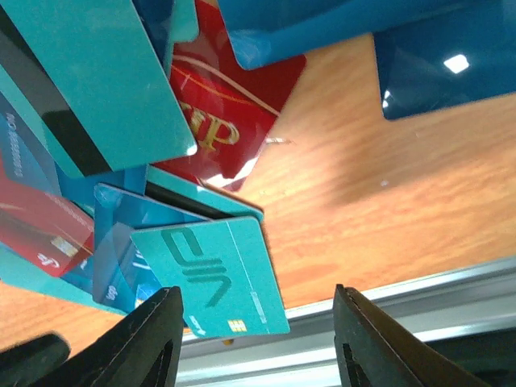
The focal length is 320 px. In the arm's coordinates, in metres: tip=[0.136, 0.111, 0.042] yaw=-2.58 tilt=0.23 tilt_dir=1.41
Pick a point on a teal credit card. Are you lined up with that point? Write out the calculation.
Teal credit card: pixel (218, 260)
Spot straight below the gripper: (272, 221)
Offset right in the image ≈ -0.023 m
Offset up in the image ≈ -0.023 m
Image right, in the arm's axes = (cos(yaw), sin(yaw)) = (cos(-2.58), sin(-2.58)) = (-0.846, -0.533)
Image up, in the arm's axes = (-sin(yaw), cos(yaw)) = (0.533, -0.846)
Move = offset right × image right + offset up × image up = -0.023 × (-0.846, -0.533) + (-0.023) × (0.533, -0.846) = (0.007, 0.032) m
New position = tip + move = (0.136, 0.111) + (0.007, 0.032) = (0.143, 0.143) m
Distance to move = √(0.007² + 0.032²) = 0.033 m
Lined up (within 0.02 m)? 0.033 ≥ 0.02, so no
